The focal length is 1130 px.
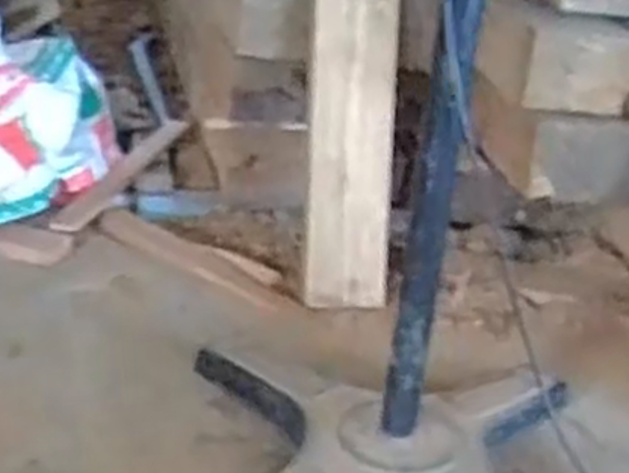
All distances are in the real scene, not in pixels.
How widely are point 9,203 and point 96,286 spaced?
180 mm

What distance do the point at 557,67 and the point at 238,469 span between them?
66.3cm

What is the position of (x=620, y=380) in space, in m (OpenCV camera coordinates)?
(0.424, 0.199, 1.566)

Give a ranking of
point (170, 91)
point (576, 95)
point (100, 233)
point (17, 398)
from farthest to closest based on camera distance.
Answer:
point (170, 91)
point (100, 233)
point (576, 95)
point (17, 398)

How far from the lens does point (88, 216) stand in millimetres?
1787

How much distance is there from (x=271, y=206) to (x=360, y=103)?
30.0 centimetres

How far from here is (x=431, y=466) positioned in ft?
4.073

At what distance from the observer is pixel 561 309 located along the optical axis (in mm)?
1686

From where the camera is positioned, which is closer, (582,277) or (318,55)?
(318,55)

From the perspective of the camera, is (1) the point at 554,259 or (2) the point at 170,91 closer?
(1) the point at 554,259

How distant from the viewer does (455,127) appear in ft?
3.649

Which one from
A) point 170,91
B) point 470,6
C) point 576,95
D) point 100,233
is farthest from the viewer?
point 170,91

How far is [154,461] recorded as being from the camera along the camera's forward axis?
49.71 inches

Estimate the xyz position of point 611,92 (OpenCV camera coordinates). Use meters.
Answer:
(0.402, -0.194, 1.539)

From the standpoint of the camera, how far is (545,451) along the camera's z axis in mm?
1311

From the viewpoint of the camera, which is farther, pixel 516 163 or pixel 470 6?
pixel 516 163

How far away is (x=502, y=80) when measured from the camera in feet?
5.229

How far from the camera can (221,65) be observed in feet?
6.182

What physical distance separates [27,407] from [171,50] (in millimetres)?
1320

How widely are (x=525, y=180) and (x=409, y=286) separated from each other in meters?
0.536

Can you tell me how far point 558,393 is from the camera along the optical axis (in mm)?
1443

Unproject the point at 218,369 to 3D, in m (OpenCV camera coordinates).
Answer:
(-0.121, 0.167, 1.421)

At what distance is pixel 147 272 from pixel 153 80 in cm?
87.2
